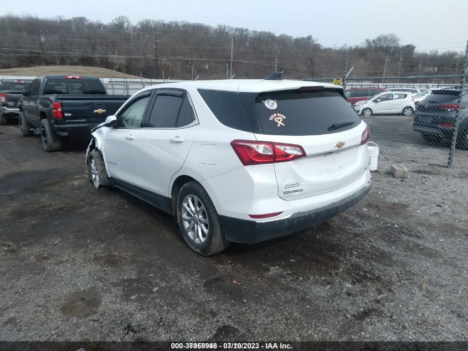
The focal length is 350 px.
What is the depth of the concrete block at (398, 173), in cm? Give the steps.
Endpoints: (389, 172), (408, 172)
Physical span ≈ 35.3 cm
Span in pixels = 408 - 389 = 19 px
Distance from the camera = focal length * physical span / span in pixels = 350 * 35.3 / 19 = 650.3 cm
